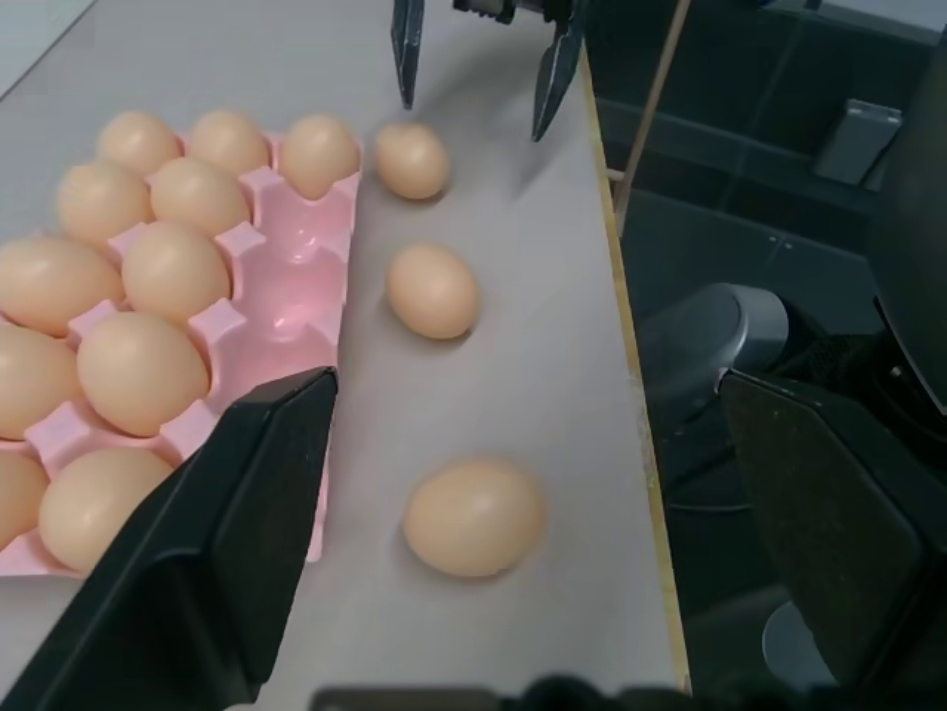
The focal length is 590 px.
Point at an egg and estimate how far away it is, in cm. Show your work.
Pixel: (142, 374)
Endpoints: (99, 321), (175, 416)
Apparent size = √((175 - 99)² + (416 - 321)²) = 122 px
Physical size ≈ 4.2 cm
Distance from the camera = focal length × physical size / apparent size = 590 × 4.2 / 122 = 20.3 cm
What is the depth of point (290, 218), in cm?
27.5
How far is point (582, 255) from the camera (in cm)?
30.0
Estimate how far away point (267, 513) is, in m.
0.070
